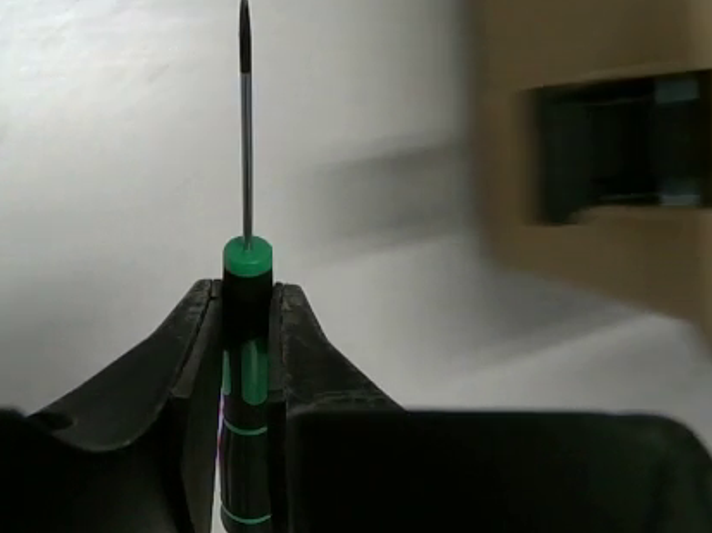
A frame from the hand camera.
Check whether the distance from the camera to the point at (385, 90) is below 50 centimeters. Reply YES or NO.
YES

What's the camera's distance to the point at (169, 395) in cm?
8.3 centimeters

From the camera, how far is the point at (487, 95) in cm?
36.3 centimeters

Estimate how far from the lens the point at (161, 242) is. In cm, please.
33.6 centimeters

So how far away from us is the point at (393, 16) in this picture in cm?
38.8 centimeters

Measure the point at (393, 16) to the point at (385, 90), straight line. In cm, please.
4.3 centimeters

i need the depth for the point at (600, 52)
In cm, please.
28.4 centimeters

